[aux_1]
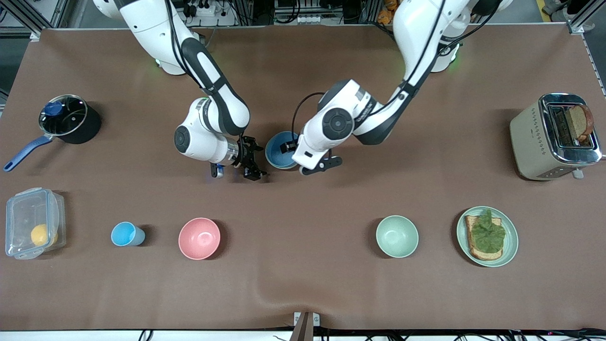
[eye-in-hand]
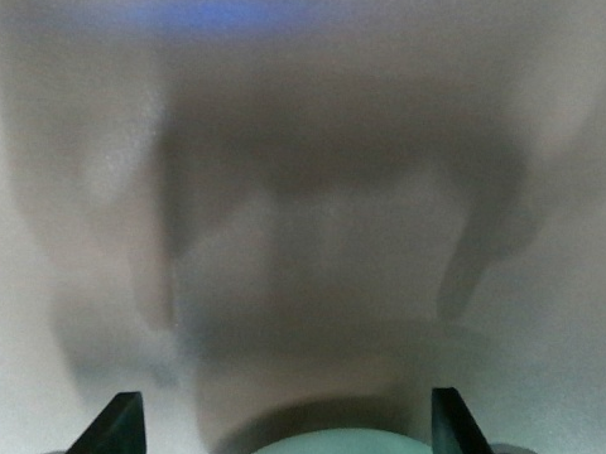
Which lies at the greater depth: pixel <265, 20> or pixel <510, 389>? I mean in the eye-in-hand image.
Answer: pixel <510, 389>
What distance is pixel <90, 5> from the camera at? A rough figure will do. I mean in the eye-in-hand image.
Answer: 98mm
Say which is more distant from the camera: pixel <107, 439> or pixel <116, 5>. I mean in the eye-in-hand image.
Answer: pixel <107, 439>
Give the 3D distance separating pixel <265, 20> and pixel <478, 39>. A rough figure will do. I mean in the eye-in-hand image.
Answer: 46mm
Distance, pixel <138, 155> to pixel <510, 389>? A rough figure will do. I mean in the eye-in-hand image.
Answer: 155mm
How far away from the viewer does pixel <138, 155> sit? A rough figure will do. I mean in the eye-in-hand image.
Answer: 118mm
